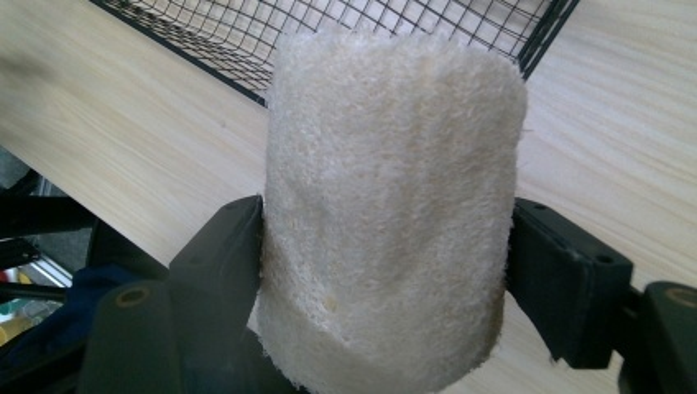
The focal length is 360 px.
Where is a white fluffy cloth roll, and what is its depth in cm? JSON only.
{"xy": [398, 110], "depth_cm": 6.2}
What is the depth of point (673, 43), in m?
0.205
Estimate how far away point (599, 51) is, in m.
0.215
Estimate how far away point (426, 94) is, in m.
0.061
